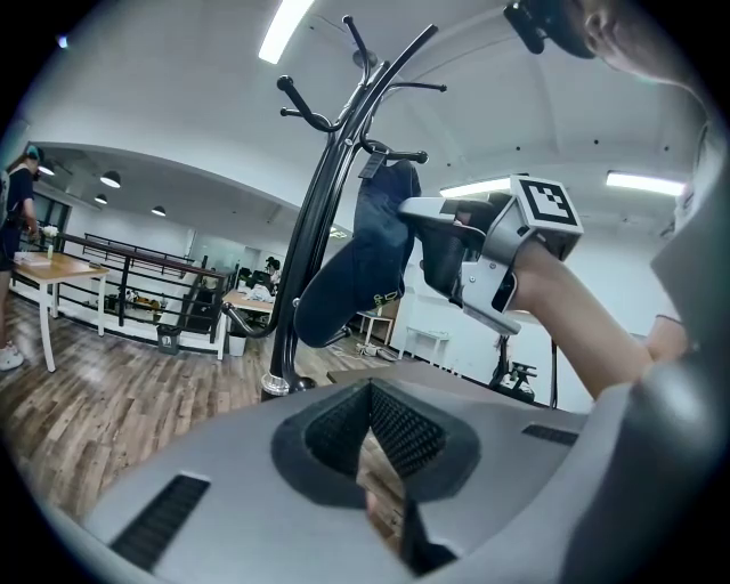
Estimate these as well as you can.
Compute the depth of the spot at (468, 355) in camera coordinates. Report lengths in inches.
112.5
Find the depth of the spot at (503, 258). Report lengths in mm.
123
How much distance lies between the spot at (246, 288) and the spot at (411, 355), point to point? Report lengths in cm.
347.8
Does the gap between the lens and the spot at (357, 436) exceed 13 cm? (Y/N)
N.
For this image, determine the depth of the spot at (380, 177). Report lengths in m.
0.182
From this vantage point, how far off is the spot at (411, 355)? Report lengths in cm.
369.0
